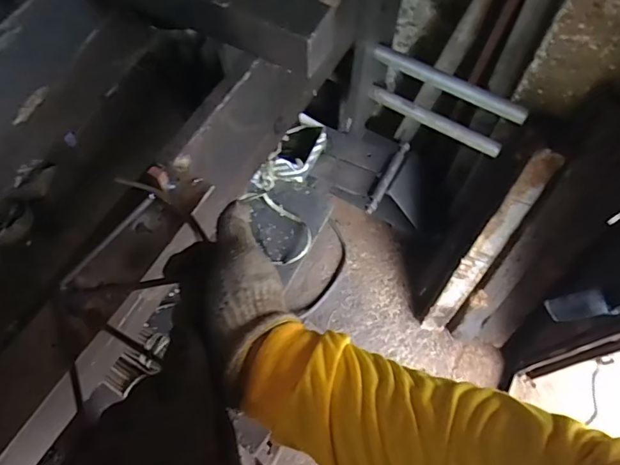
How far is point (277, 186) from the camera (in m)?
0.984
